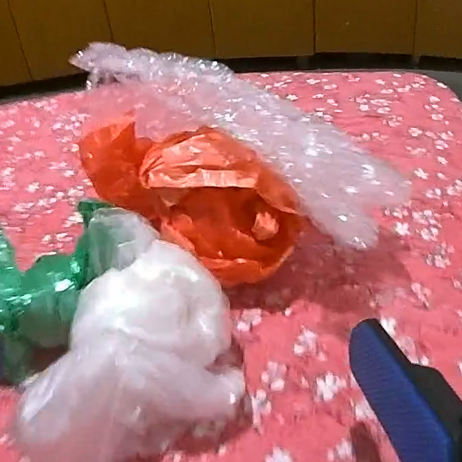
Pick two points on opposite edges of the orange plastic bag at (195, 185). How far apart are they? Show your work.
Actual size ≈ 10.5 cm
Endpoints: (111, 124), (290, 255)
Size in the image = √((290 - 111)² + (255 - 124)²) = 222 px
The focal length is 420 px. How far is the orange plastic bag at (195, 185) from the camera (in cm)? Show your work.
Depth = focal length · actual size / size in the image = 420 · 10.5 / 222 = 19.9 cm
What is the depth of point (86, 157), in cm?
21.2
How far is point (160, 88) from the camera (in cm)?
19.4
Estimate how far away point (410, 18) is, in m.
1.294
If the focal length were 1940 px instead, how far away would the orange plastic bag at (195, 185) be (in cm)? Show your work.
Depth = focal length · actual size / size in the image = 1940 · 10.5 / 222 = 91.8 cm
